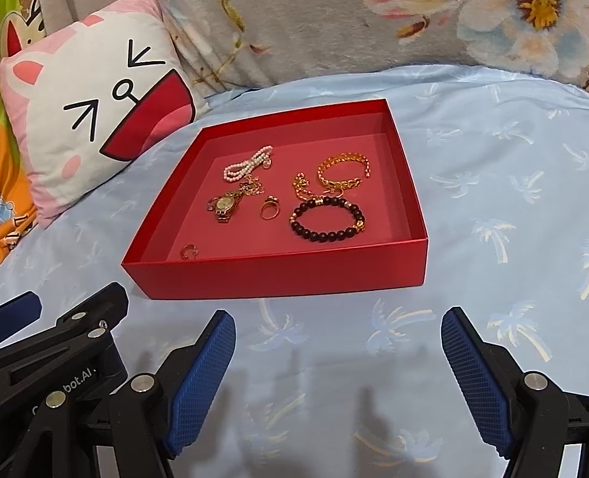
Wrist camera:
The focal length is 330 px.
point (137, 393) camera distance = 7.2 centimetres.
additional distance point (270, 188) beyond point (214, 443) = 17.9 centimetres.
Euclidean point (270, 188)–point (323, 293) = 15.7 centimetres.
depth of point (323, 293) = 24.8 centimetres.
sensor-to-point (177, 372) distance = 8.4 centimetres.
